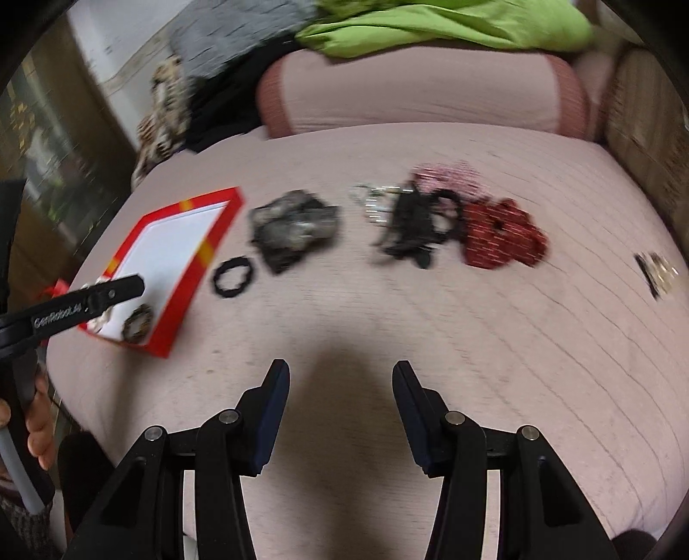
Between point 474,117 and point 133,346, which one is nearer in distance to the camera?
point 133,346

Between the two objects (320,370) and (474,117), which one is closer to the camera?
(320,370)

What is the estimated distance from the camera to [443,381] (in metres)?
0.17

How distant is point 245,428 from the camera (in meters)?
0.07

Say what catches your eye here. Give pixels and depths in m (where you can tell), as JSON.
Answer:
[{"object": "brown braided hair tie", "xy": [138, 323]}, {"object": "grey scrunchie", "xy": [293, 228], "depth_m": 0.226}, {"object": "black hair tie", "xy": [232, 275]}, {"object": "red-rimmed white tray", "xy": [189, 267], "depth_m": 0.267}, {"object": "red scrunchie", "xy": [499, 232], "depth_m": 0.208}]

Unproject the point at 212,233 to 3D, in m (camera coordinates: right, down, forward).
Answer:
(-0.164, -0.082, 0.305)

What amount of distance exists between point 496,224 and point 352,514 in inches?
10.63

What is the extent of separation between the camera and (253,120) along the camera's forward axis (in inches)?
23.36

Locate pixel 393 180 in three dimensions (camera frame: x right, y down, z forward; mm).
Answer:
(71, -155, 321)

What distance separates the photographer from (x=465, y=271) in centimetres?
22.4

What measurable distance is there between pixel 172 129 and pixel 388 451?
3.324 feet

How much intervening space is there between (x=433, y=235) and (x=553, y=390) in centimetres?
17.7

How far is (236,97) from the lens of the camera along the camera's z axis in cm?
52.1

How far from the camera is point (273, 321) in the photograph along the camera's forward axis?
0.785 ft

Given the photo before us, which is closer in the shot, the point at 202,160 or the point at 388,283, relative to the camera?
the point at 388,283

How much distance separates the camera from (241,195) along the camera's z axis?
36.6 centimetres

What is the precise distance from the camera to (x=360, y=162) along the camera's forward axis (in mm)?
366

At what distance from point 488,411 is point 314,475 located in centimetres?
13.0
